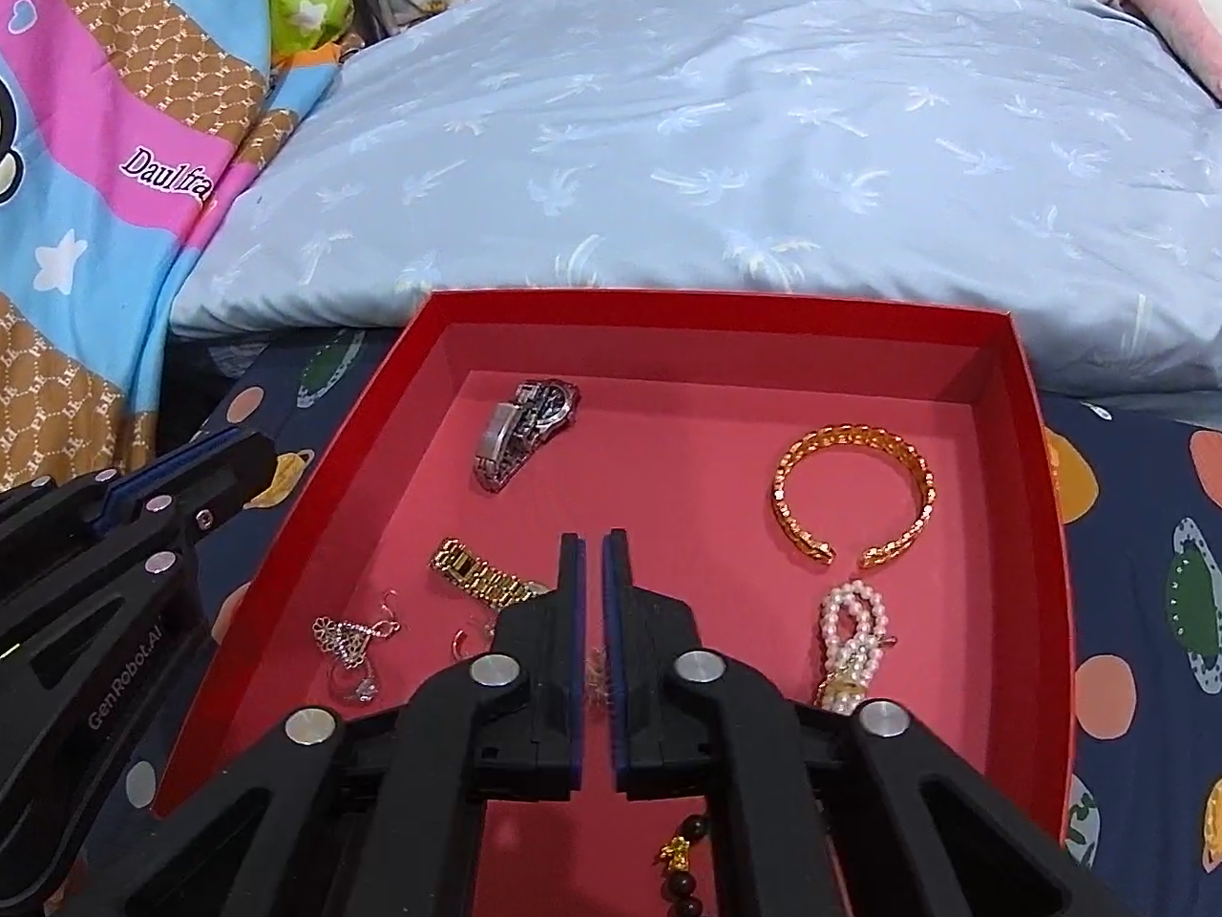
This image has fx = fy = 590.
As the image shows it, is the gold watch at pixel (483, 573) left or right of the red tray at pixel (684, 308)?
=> left
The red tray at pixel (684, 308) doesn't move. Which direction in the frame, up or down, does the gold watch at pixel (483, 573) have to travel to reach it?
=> up
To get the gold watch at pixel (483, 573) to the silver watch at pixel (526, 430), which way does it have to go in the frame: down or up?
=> up
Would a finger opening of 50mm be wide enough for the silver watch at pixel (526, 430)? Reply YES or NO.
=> YES
